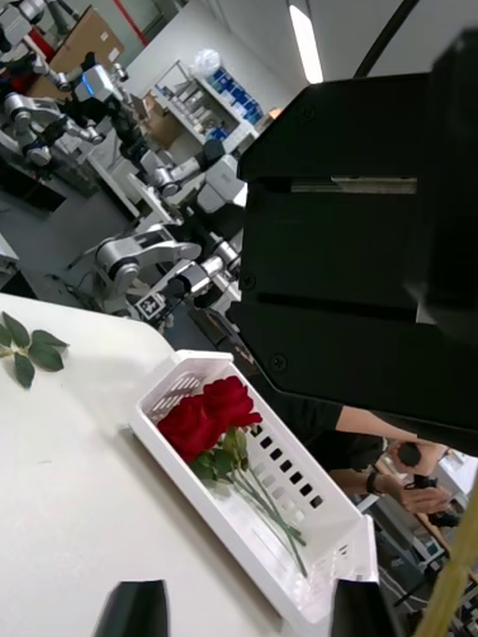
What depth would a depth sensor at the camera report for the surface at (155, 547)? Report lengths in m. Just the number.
0.48
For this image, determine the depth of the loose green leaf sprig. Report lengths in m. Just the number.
0.55
